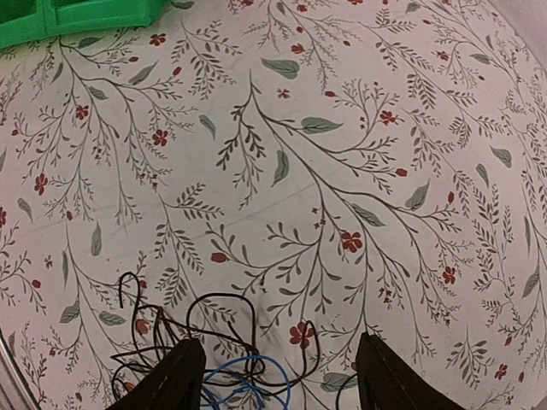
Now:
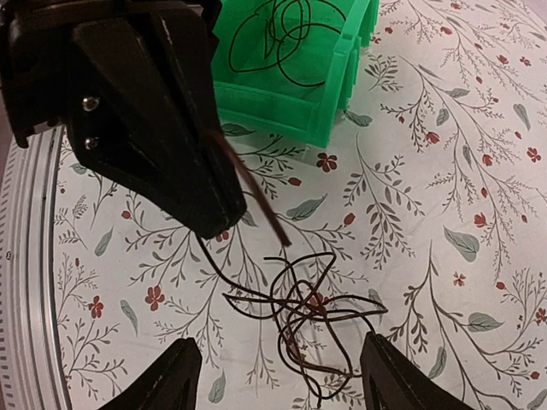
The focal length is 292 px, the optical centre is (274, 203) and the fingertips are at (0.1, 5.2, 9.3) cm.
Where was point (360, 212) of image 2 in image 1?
[185, 64]
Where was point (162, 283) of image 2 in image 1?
[45, 169]
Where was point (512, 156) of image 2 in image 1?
[329, 3]
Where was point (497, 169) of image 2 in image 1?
[312, 12]
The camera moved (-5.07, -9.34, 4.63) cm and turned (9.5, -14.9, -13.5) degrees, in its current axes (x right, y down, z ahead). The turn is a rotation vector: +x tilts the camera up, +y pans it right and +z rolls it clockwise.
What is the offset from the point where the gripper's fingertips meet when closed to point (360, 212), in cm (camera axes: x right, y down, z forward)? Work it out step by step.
In image 1: (185, 64)
Lens distortion: too large to triangulate
Depth ≈ 20.2 cm
Right of the camera ≈ 6.1 cm
Down from the camera ≈ 0.7 cm
From the fingertips = (right, down, depth) - fingertips = (6.1, 0.7, 20.2) - (0.1, 5.2, 9.3) = (6.0, -4.5, 10.9) cm
Between the fingers? no
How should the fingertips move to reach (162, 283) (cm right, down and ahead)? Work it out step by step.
In image 1: (45, 169)
Lens distortion: too large to triangulate
Depth ≈ 20.6 cm
Right of the camera ≈ -8.5 cm
Down from the camera ≈ 6.1 cm
From the fingertips = (right, down, depth) - fingertips = (-8.5, 6.1, 20.6) - (0.1, 5.2, 9.3) = (-8.6, 0.9, 11.3) cm
Between the fingers? no
